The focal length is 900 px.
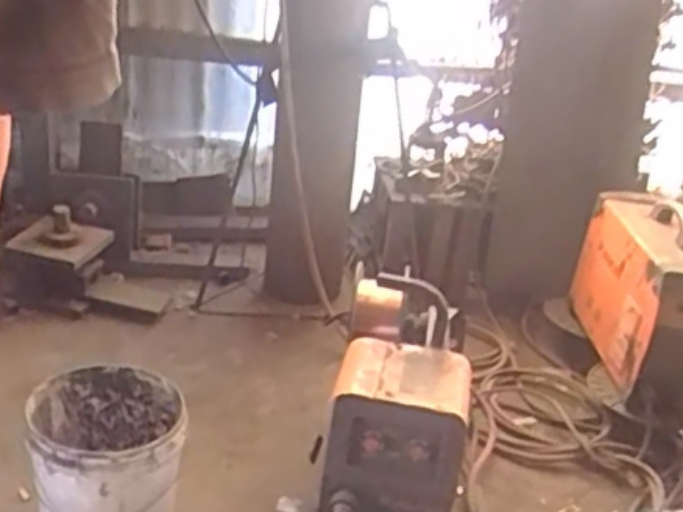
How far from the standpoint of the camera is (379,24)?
6.896ft

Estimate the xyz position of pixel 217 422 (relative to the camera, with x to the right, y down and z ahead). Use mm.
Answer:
(-258, 345, 1860)

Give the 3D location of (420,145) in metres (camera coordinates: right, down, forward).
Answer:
(0.218, -0.304, 2.536)

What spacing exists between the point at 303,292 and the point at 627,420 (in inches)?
31.21

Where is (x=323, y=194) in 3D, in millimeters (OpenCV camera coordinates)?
(-43, -148, 2185)

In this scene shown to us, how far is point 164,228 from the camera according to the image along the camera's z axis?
8.085 feet

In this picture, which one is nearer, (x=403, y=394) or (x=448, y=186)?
(x=403, y=394)

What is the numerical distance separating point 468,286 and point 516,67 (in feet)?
1.848

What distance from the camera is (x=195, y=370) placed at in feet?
6.719

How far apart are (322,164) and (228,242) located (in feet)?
1.385

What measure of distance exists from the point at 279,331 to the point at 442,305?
69.1cm

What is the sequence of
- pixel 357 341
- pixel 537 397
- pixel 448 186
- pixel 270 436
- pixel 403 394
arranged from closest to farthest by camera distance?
pixel 403 394 → pixel 357 341 → pixel 270 436 → pixel 537 397 → pixel 448 186

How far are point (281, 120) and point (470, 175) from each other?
510 mm

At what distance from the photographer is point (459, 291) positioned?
7.736 ft

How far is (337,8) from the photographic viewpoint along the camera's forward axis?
205.0cm

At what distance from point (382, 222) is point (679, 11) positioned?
1.131 meters

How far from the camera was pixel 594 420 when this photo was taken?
1.926 metres

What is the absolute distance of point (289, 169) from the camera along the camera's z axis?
2.129 meters

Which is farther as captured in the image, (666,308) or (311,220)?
(311,220)

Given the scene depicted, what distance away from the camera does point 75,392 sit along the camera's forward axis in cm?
155.2

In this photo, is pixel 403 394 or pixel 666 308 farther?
pixel 666 308

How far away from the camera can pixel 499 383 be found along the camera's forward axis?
2.069 m

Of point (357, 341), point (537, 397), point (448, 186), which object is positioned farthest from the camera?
point (448, 186)
